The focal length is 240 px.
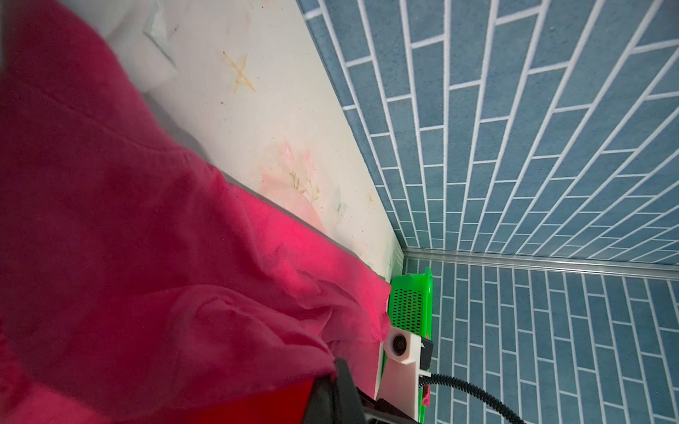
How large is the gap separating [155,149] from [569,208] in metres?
0.688

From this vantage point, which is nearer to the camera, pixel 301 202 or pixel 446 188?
pixel 301 202

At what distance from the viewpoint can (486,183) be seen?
46.6 centimetres

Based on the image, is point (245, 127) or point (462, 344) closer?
point (245, 127)

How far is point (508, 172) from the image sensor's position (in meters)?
0.430

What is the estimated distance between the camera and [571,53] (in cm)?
25.2

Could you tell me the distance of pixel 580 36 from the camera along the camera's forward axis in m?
0.238

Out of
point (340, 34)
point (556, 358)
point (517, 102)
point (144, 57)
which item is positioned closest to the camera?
point (144, 57)

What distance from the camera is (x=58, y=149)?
0.088 m

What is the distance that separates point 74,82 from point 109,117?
0.013 metres

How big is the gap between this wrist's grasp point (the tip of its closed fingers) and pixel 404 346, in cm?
16.1

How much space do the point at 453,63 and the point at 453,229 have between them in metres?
0.482

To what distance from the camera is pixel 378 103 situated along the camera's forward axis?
0.354 metres

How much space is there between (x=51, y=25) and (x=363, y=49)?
28.6cm

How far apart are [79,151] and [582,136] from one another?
52.2cm

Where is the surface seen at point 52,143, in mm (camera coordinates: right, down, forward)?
(-101, -30, 86)

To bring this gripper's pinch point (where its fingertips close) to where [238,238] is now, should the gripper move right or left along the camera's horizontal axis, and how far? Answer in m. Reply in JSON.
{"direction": "left", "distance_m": 0.061}

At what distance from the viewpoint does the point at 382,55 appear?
0.962 feet

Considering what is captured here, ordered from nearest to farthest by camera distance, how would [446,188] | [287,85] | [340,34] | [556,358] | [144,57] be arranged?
[144,57] < [287,85] < [340,34] < [446,188] < [556,358]

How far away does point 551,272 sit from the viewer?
73.1 centimetres

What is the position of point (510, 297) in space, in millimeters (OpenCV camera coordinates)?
(569, 197, 749)

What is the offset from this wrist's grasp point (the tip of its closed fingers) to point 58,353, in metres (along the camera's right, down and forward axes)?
(-0.103, -0.008, -0.004)

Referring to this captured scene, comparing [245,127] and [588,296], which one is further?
[588,296]

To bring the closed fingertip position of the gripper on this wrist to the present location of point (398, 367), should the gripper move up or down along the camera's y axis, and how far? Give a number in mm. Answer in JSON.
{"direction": "down", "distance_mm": 72}

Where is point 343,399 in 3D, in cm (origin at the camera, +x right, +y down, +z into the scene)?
(0.4, 4.6, 7.0)

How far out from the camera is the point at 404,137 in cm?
40.6

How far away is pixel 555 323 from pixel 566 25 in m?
0.757
